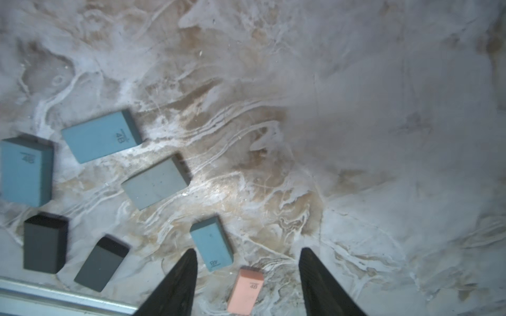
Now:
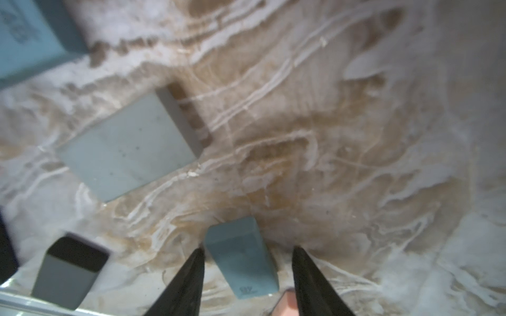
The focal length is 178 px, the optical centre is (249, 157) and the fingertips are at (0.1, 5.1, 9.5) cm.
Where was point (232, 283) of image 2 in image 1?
[205, 259]
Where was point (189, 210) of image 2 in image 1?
[181, 215]
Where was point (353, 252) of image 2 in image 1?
[274, 237]
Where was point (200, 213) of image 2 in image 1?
[187, 216]
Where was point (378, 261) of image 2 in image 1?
[289, 241]
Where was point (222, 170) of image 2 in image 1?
[199, 192]
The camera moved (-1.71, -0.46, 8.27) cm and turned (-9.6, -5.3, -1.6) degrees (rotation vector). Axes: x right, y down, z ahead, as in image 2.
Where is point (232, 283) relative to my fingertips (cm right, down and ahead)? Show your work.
In image 1: (205, 259)
Lens distortion: small
Without the rotation = (205, 259) rotated by (9.6, 5.3, 1.6) degrees = (223, 220)
Shift in y = 220 - 283 = -63 px
Pixels from centre = 220 - 157 = 63 px
Depth = (focal length · move down - pixels from centre · move ahead) / shift = (178 · (-0.46) - 63 · 8.27) / (-63) = (-81.88 - 521.01) / (-63) = -602.89 / (-63) = 9.6 cm
Right of the camera ≈ -0.9 cm
Down from the camera ≈ 6.3 cm
Offset = (right, down, depth) - fingertips = (-0.9, 6.3, 9.6) - (0.1, 5.1, 9.5) = (-1.0, 1.2, 0.1) cm
If I closed now, would that point be between the fingertips? maybe
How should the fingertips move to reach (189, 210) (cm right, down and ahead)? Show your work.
In image 1: (181, 215)
Lens distortion: small, but non-square pixels can throw off triangulation
Depth ≈ 8.4 cm
Right of the camera = (x - centre x) · depth / focal length = (189 - 249) · 8.4 / 178 = -2.8 cm
Down from the camera = (y - centre y) · depth / focal length = (210 - 157) · 8.4 / 178 = 2.5 cm
Offset = (right, down, depth) - fingertips = (-2.8, 2.5, 8.4) - (0.1, 5.1, 9.5) = (-2.9, -2.6, -1.1) cm
If I closed now, would that point be between the fingertips? no
